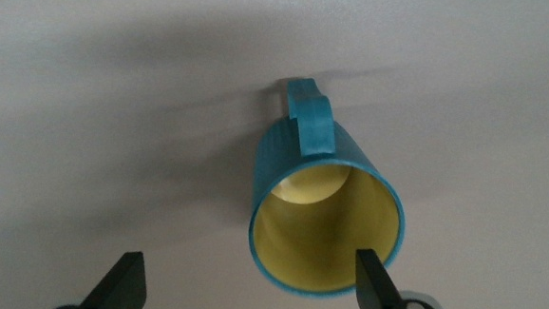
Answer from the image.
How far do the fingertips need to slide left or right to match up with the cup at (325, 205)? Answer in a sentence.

The left-right offset of the cup at (325, 205) with respect to the end effector is 1.9 inches to the right.

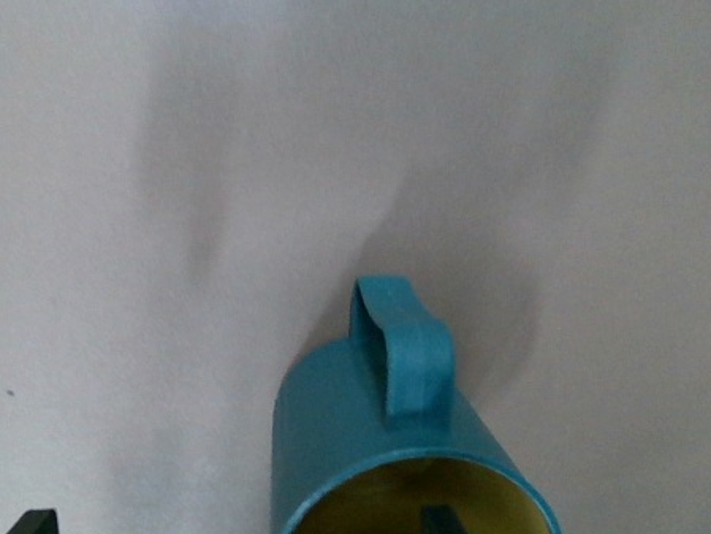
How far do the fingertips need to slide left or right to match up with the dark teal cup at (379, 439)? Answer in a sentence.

The left-right offset of the dark teal cup at (379, 439) with respect to the end effector is 1.4 inches to the right.

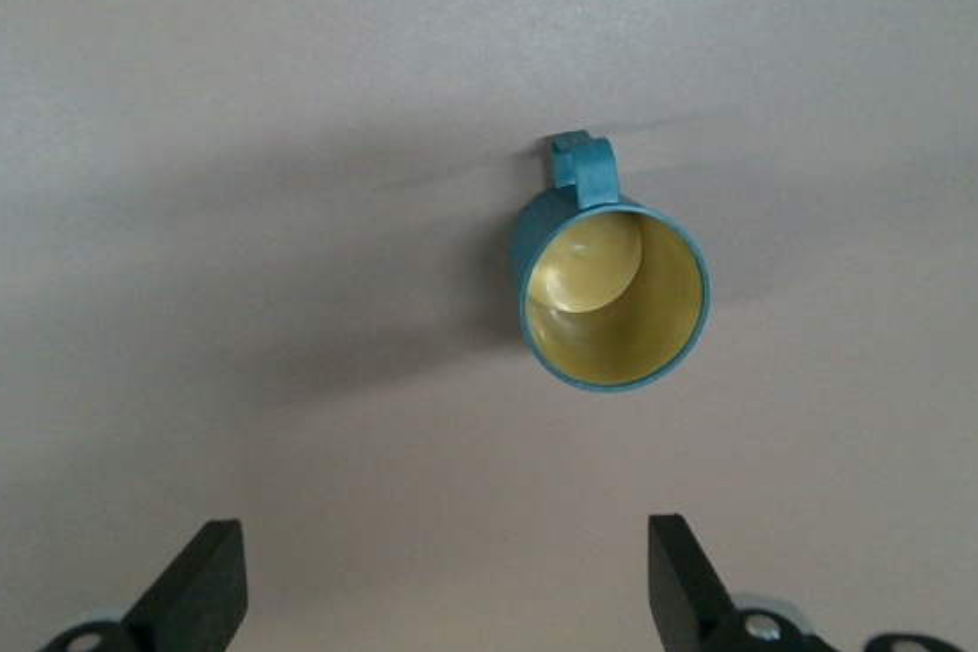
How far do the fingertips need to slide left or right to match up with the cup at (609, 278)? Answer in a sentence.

The left-right offset of the cup at (609, 278) with respect to the end effector is 3.0 inches to the right.

